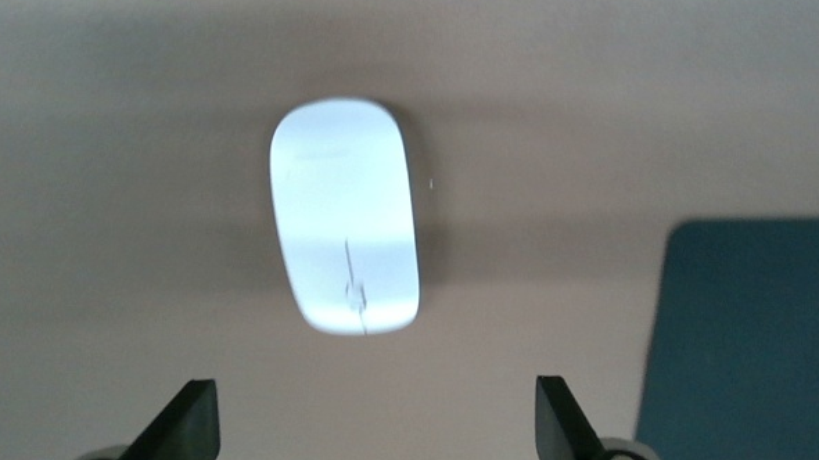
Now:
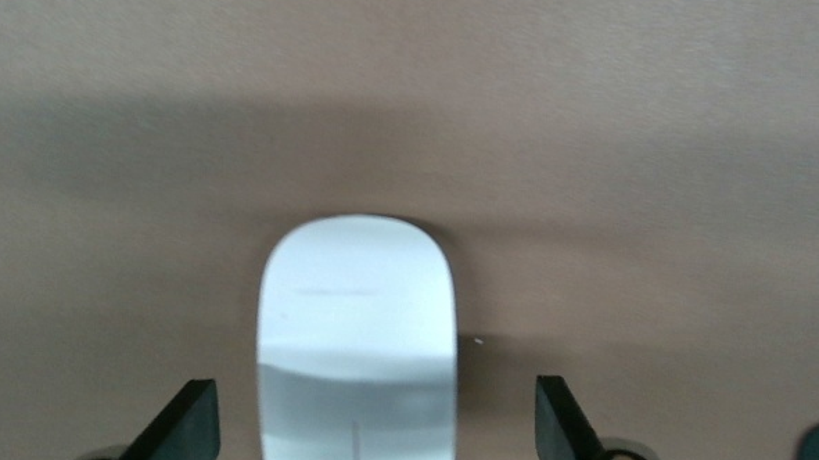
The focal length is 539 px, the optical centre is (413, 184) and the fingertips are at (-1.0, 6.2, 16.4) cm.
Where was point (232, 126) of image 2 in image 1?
[230, 43]
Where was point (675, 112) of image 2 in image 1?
[561, 0]
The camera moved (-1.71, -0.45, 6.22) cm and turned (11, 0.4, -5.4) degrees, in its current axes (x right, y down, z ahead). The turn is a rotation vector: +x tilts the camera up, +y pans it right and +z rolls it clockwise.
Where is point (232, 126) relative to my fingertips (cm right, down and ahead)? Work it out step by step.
Match in image 1: (230, 43)
Lens distortion: small
With the camera's turn undone = (230, 43) rotated by (-11, -0.4, 5.4) degrees = (241, 133)
Disparity in x = 241 − 232 = 9 px, too small to triangulate
Estimated depth ≈ 16.4 cm
Right of the camera = (x − centre x) × depth ÷ focal length = (232 − 413) × 16.4 ÷ 539 = -5.5 cm
Down from the camera = (y − centre y) × depth ÷ focal length = (126 − 184) × 16.4 ÷ 539 = -1.8 cm
From the fingertips = (right, down, depth) − fingertips = (-5.5, -1.8, 16.4) − (-1.0, 6.2, 16.4) = (-4.5, -8.0, 0.0) cm
Would the fingertips close on that exact spot? no
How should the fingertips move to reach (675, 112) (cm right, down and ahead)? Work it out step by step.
Match in image 1: (561, 0)
Lens distortion: small
With the camera's turn undone = (561, 0) rotated by (-11, -0.4, 5.4) degrees = (562, 123)
Disparity in x = 562 − 675 = -113 px
Pixels from centre = 562 − 413 = 149 px
Depth = (focal length × move right − pixels from centre × move ahead) ÷ disparity = (539 × (-1.71) − 149 × 6.22) ÷ (-113) = (-921.69 − 926.78) ÷ (-113) = -1848.47 ÷ (-113) = 16.4 cm
Right of the camera = (x − centre x) × depth ÷ focal length = (675 − 413) × 16.4 ÷ 539 = 8.0 cm
Down from the camera = (y − centre y) × depth ÷ focal length = (112 − 184) × 16.4 ÷ 539 = -2.2 cm
From the fingertips = (right, down, depth) − fingertips = (8.0, -2.2, 16.4) − (-1.0, 6.2, 16.4) = (9.0, -8.4, 0.0) cm
Would the fingertips close on that exact spot? no
